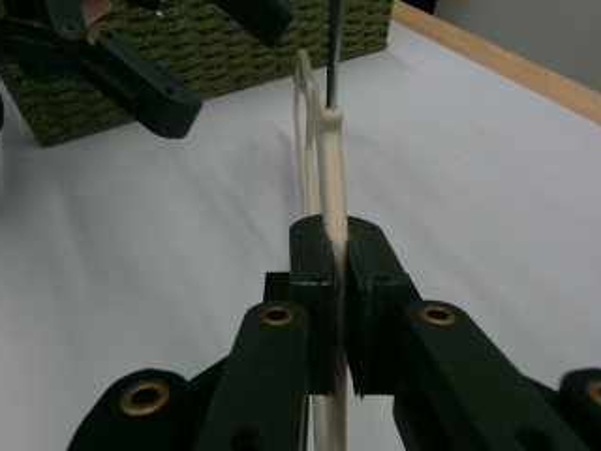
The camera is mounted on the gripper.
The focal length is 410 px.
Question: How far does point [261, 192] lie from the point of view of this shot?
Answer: Point [261, 192] sits 30.6 centimeters from the camera.

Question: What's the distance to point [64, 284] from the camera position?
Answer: Judging by eye, point [64, 284] is 25.0 centimeters from the camera.

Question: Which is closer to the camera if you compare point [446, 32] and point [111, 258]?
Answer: Between point [446, 32] and point [111, 258], the one that comes first in depth is point [111, 258].

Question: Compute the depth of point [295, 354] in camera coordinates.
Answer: The camera sees point [295, 354] at a depth of 6.2 centimeters.

